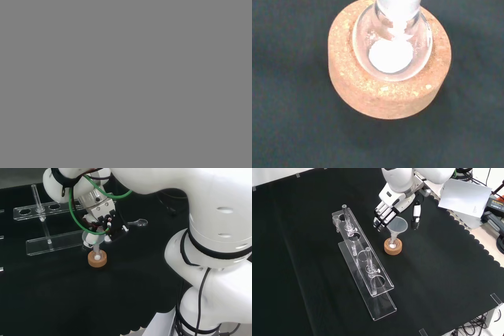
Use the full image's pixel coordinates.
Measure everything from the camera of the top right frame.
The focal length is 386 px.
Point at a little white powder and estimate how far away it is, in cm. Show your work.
Position in the image: (391, 56)
Edge pixels: (369, 60), (413, 50)
Apparent size = √((413 − 369)² + (60 − 50)²) = 45 px
Physical size ≈ 2.8 cm
Depth = focal length × physical size ÷ apparent size = 386 × 2.8 ÷ 45 = 24.0 cm
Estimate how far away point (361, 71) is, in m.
0.236
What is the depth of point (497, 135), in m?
0.273
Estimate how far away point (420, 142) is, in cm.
25.8
